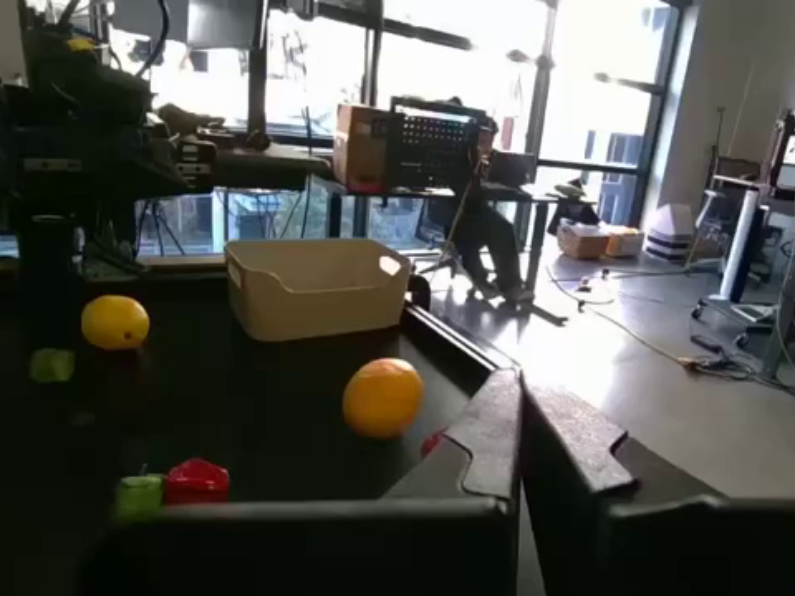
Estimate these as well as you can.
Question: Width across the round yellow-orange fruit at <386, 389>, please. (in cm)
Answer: ~5.8 cm

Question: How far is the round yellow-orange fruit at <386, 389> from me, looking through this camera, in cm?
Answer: ~40.1 cm

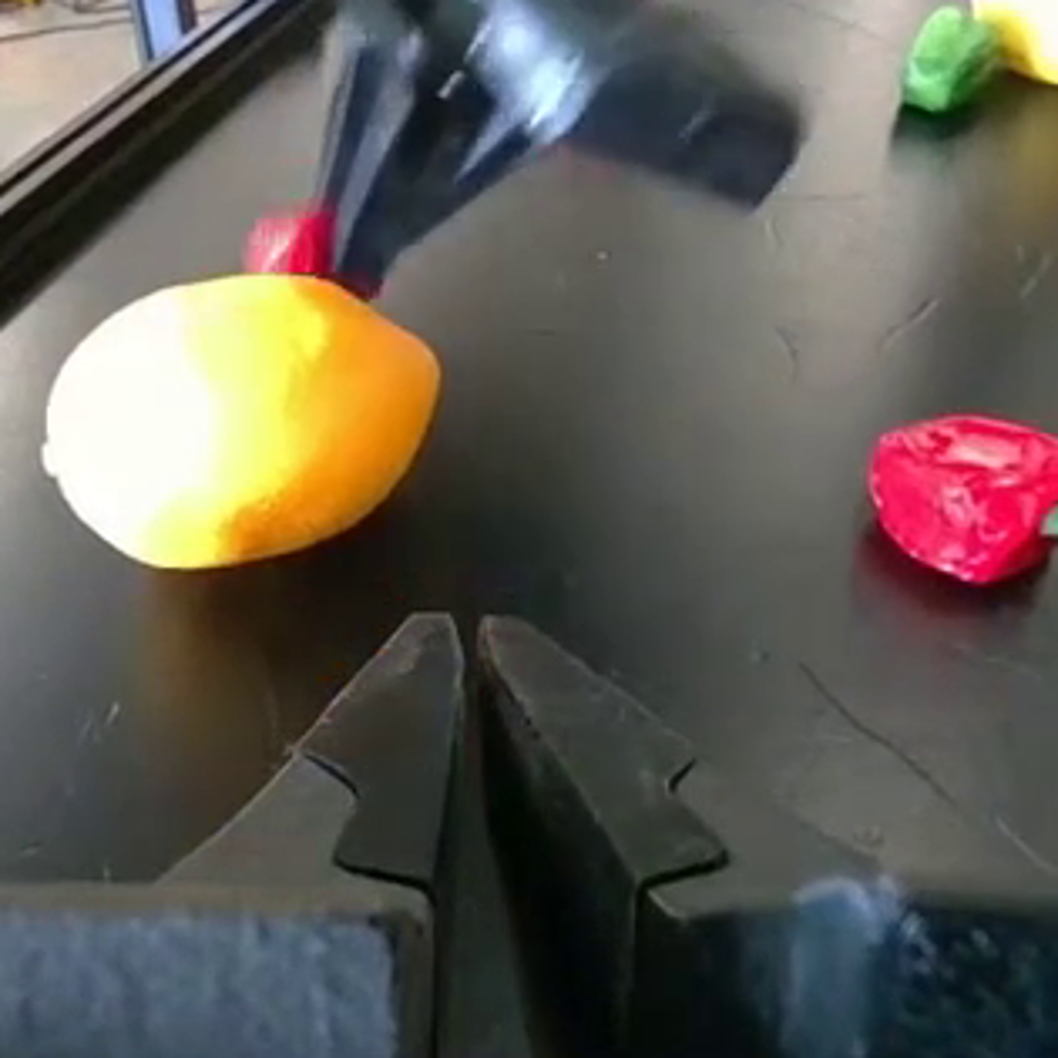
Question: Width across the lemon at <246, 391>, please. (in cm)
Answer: ~7.5 cm

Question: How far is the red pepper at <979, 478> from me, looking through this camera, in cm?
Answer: ~20.3 cm

